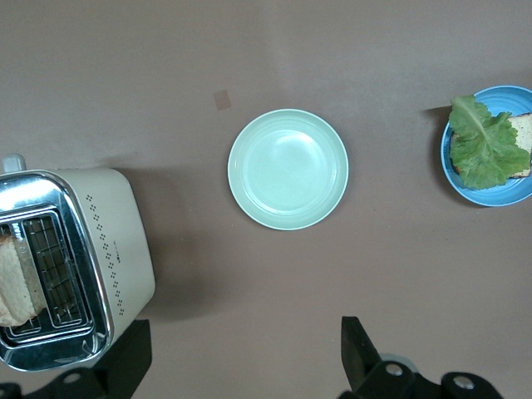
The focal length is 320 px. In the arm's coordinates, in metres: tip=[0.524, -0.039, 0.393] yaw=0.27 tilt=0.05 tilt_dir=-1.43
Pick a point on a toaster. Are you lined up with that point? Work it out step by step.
Toaster: at (75, 218)
Going straight down, the gripper lands at: (264, 207)
Error right in the picture ~ -0.221 m
Error up in the picture ~ 0.018 m (measured in the arm's xy plane; from this camera angle, the point appears below the landing spot)
Picture right, in the arm's axes = (cos(yaw), sin(yaw)) = (cos(0.27), sin(0.27)) = (0.964, 0.267)
Picture up, in the arm's axes = (-sin(yaw), cos(yaw)) = (-0.267, 0.964)
Move = error right * picture right + error up * picture up = -0.221 * (0.964, 0.267) + 0.018 * (-0.267, 0.964) = (-0.218, -0.042) m
New position = tip + move = (0.524, -0.039) + (-0.218, -0.042) = (0.306, -0.081) m
Length of the move = sqrt((-0.218)**2 + (-0.042)**2) = 0.222 m
Lined up (within 0.02 m)? 0.222 >= 0.02, so no
